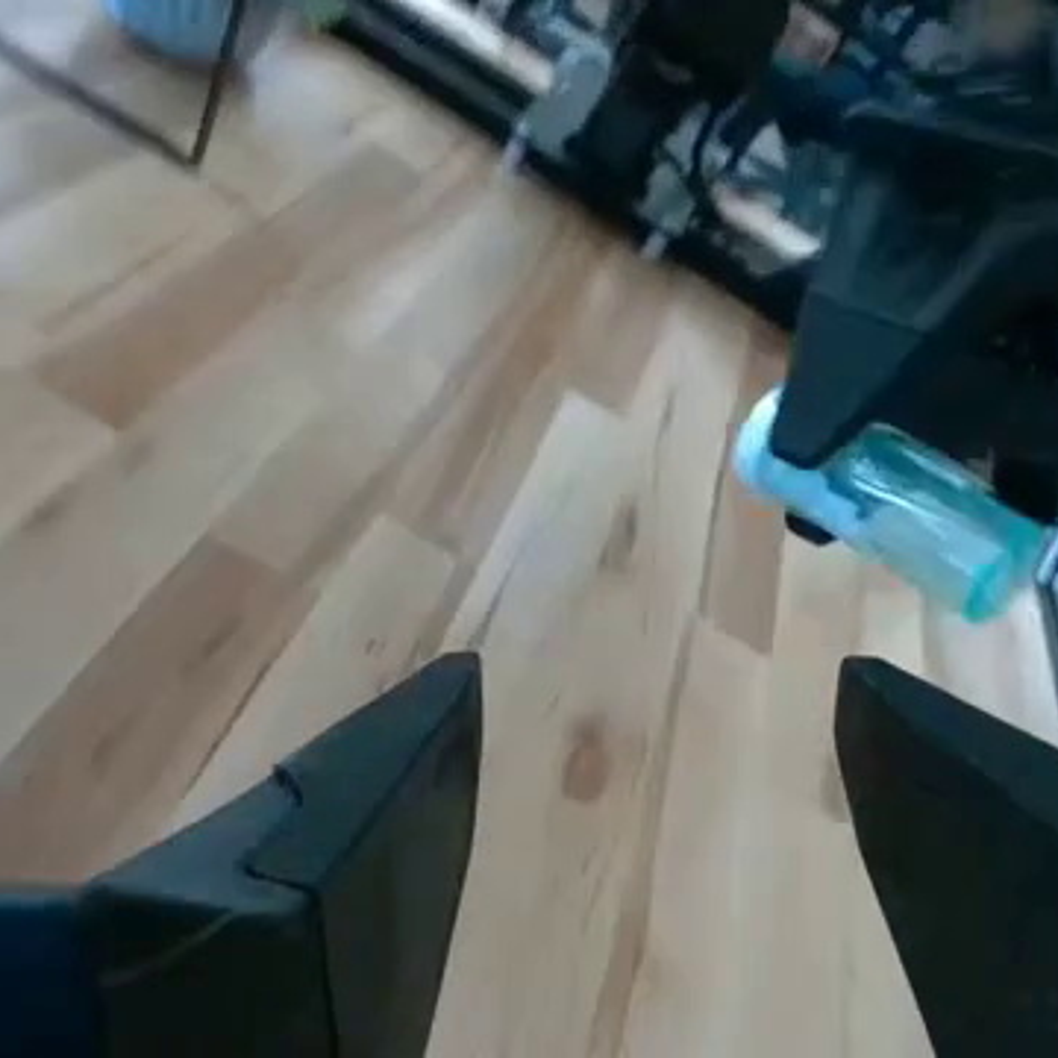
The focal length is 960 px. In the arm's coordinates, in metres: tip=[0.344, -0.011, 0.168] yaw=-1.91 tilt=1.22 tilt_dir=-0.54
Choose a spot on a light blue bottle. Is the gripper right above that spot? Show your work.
Light blue bottle: pixel (959, 571)
Spot straight below the gripper: below the image
Offset right in the image ≈ 0.077 m
Offset up in the image ≈ 0.067 m
Image right, in the arm's axes = (cos(yaw), sin(yaw)) = (cos(-1.91), sin(-1.91)) = (-0.333, -0.943)
Image up, in the arm's axes = (-sin(yaw), cos(yaw)) = (0.943, -0.333)
Move = offset right · image right + offset up · image up = 0.077 · (-0.333, -0.943) + 0.067 · (0.943, -0.333) = (0.038, -0.095) m
Target = tip + move = (0.344, -0.011) + (0.038, -0.095) = (0.382, -0.106) m
Distance to move = √(0.038² + (-0.095)²) = 0.102 m
Lined up (within 0.02 m)? 0.102 ≥ 0.02, so no
